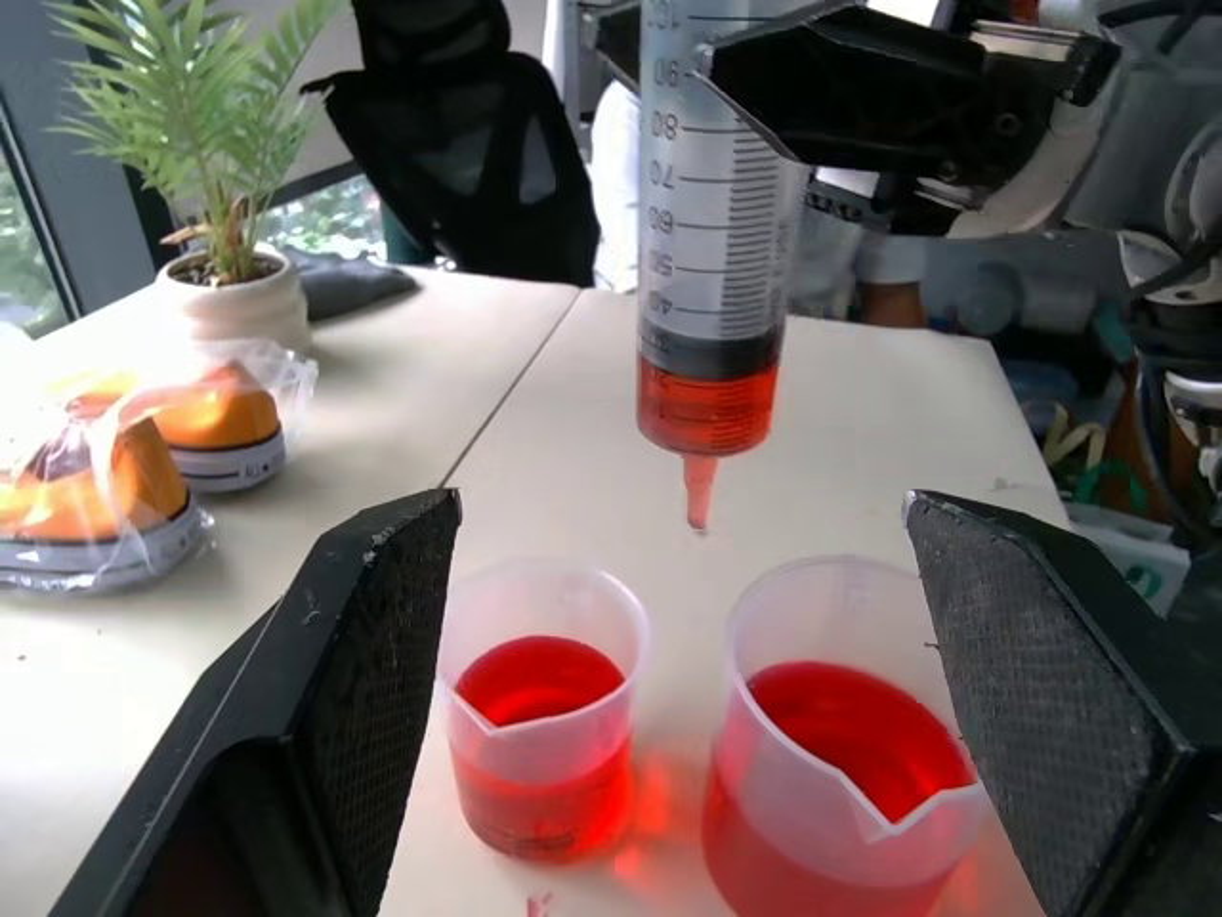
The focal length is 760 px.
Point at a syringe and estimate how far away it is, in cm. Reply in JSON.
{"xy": [718, 195], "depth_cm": 16.5}
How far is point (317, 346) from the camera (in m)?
0.621
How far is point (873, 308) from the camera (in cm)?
105.5
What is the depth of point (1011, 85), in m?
0.160
